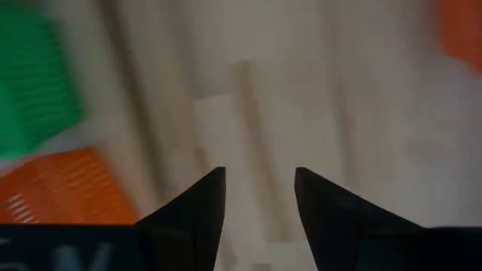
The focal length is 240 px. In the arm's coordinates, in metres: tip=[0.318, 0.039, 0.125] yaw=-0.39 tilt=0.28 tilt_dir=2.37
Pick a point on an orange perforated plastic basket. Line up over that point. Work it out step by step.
Orange perforated plastic basket: at (459, 12)
Going straight down, the gripper lands at: (289, 125)
Gap right in the image ≈ 0.123 m
Gap up in the image ≈ 0.093 m
Image right, in the arm's axes = (cos(yaw), sin(yaw)) = (cos(-0.39), sin(-0.39)) = (0.925, -0.380)
Image up, in the arm's axes = (-sin(yaw), cos(yaw)) = (0.380, 0.925)
Move = gap right × image right + gap up × image up = 0.123 × (0.925, -0.380) + 0.093 × (0.380, 0.925) = (0.149, 0.039) m
Target = tip + move = (0.318, 0.039) + (0.149, 0.039) = (0.467, 0.078) m
Length of the move = √(0.149² + 0.039²) = 0.154 m
Already lined up (within 0.02 m)? 0.154 ≥ 0.02, so no
